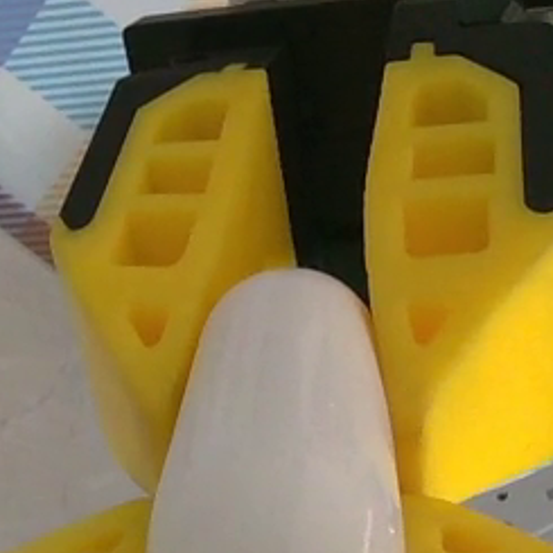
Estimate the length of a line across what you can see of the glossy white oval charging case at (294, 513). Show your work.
Real span ≈ 1.9 cm
Opposite edges: (152, 513), (402, 513)
Span in the image = 402 - 152 = 250 px
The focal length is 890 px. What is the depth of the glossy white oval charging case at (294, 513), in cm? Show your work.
Depth = focal length * real span / span in the image = 890 * 1.9 / 250 = 6.8 cm
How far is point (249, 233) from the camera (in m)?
0.124
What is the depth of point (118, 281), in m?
0.110
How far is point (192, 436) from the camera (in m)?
0.074
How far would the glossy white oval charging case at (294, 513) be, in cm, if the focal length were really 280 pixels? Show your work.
Depth = focal length * real span / span in the image = 280 * 1.9 / 250 = 2.1 cm
